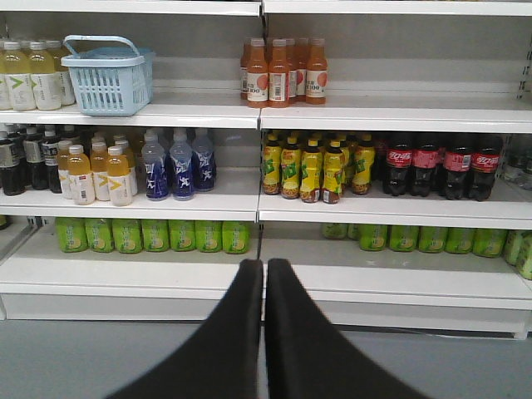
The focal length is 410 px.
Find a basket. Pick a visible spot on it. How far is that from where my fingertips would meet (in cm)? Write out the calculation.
Where the fingertips would meet: at (264, 289), depth ≈ 12.0 cm
Basket: at (111, 78), depth ≈ 108.9 cm
Forward = object depth − fingertip depth = 108.9 − 12.0 = 96.9 cm
Right of the fingertips ≈ -40.1 cm
Down from the fingertips ≈ -31.5 cm
Straight-line distance = √(forward² + right² + down²) = √(96.9² + (-40.1)² + (-31.5)²) = 109.5 cm
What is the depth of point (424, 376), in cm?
120.2
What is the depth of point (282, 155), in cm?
115.9
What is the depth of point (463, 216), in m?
1.264
